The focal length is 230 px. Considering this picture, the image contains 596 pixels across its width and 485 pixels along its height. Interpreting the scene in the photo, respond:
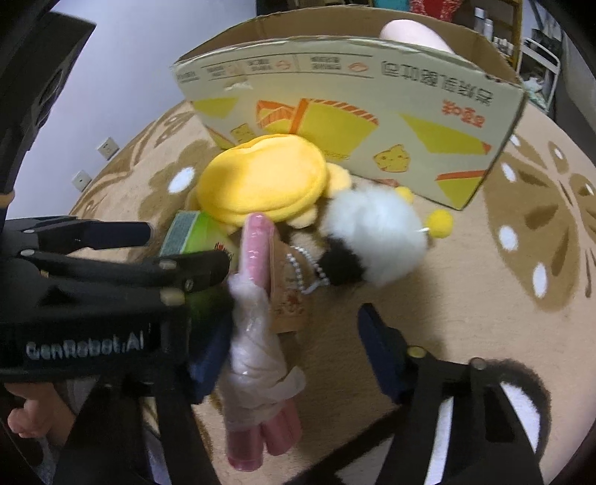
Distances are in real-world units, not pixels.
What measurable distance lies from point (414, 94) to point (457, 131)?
3.2cm

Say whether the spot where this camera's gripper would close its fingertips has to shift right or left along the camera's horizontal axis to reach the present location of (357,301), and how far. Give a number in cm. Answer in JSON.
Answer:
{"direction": "right", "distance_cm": 3.6}

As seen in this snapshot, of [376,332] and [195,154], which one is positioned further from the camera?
[195,154]

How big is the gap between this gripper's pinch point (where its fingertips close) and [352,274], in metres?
0.037

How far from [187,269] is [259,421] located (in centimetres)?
7.5

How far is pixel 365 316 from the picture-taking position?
0.097 meters

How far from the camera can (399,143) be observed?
0.401 ft

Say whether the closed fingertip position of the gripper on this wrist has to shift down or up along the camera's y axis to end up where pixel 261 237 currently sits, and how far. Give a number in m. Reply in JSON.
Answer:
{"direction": "up", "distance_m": 0.042}

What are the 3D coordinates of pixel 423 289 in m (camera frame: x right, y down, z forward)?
(0.080, 0.026, 0.128)

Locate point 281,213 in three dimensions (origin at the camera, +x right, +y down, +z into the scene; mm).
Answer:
(-9, -19, 130)

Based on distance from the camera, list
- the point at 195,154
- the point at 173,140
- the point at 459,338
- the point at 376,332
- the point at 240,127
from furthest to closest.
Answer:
the point at 173,140, the point at 195,154, the point at 240,127, the point at 459,338, the point at 376,332

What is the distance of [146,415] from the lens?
0.115 meters

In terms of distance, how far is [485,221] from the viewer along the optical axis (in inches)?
5.29

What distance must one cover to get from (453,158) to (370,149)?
0.186 feet

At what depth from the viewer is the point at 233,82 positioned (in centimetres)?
12.5

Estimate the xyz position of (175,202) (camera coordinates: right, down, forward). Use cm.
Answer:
(-11.9, -4.4, 19.9)

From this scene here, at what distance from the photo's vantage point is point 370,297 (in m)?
0.133

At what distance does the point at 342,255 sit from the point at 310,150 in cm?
7.4

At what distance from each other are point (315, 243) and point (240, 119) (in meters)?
0.118

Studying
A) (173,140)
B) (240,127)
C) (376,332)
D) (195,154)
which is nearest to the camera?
(376,332)

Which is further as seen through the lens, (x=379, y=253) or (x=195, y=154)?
(x=195, y=154)

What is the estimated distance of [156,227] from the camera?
0.617 ft

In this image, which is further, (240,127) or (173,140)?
(173,140)

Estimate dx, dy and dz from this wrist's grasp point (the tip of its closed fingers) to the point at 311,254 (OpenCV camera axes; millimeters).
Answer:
(9, -32, 22)

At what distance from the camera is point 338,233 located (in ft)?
0.367

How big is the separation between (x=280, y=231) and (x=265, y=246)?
49 millimetres

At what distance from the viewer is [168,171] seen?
226 mm
